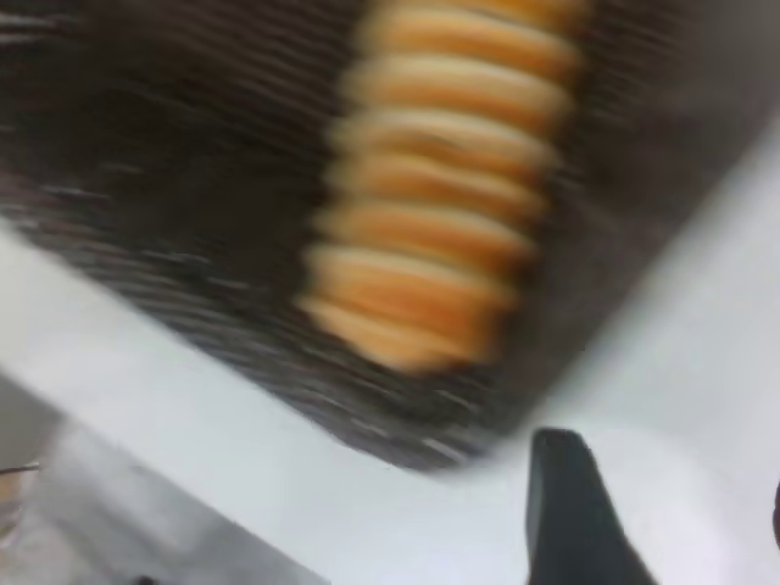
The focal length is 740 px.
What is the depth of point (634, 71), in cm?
27.2
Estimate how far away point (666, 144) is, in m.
0.274
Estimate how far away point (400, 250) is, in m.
0.219
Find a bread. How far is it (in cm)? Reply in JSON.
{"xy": [453, 84], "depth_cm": 22.4}
